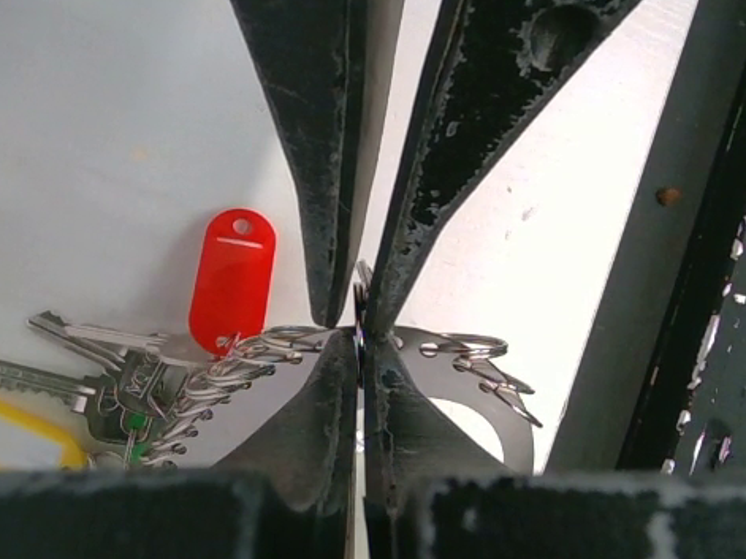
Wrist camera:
If the gripper visits the red tag at 228,309 and then comes home, is the homeward part of the trip rightward as seen from the wrist camera?
Answer: yes
Which direction, left or right, do you sweep the red tag at 228,309 to get it farther from the gripper, as the camera sees it?
Answer: left
